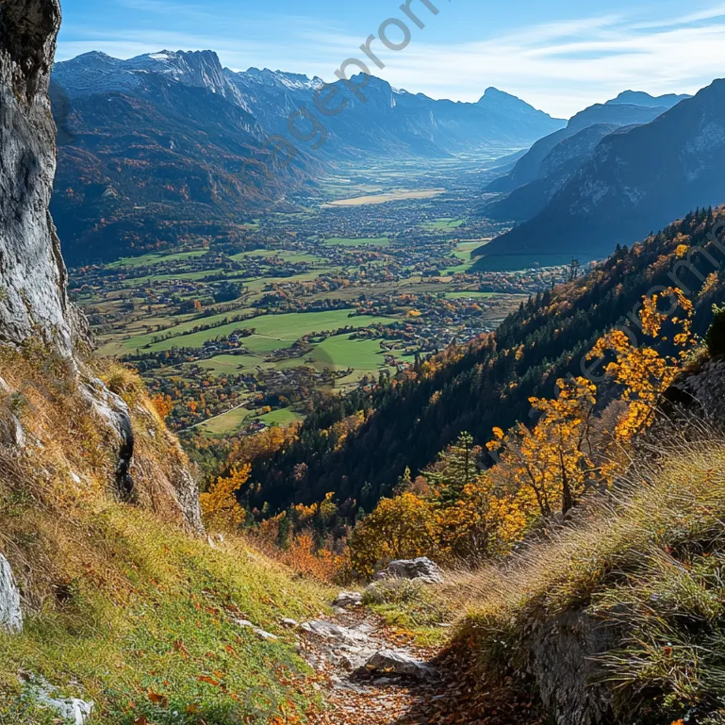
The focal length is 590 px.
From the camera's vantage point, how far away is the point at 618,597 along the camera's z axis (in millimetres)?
5576

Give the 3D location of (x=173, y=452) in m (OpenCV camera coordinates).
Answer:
(-5.79, 2.70, 19.13)

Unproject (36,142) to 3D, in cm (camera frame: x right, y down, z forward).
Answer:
(-848, -578, 1580)

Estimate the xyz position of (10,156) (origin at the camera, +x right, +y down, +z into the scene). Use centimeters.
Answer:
(-832, -493, 1445)

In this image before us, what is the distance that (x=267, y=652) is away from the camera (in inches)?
370

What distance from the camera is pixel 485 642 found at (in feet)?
30.1

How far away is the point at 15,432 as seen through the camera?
885cm

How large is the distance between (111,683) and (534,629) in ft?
15.6

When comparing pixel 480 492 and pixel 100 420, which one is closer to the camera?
pixel 100 420

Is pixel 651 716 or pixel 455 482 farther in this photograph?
pixel 455 482

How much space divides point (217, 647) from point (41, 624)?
2.62 metres

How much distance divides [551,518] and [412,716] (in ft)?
24.8

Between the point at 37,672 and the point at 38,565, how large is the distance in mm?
1701

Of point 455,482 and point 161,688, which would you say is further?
point 455,482

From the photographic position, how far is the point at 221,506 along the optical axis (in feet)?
148

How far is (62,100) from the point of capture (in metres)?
23.4

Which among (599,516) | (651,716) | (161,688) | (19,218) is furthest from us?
(19,218)

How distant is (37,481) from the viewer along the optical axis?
8497mm

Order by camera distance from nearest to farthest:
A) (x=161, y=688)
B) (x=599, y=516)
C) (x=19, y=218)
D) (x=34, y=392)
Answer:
(x=161, y=688) < (x=599, y=516) < (x=34, y=392) < (x=19, y=218)

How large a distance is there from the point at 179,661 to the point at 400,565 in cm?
1410

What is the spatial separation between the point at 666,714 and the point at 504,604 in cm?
481

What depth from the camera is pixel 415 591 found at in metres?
16.7

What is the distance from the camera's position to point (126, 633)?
7.26 m
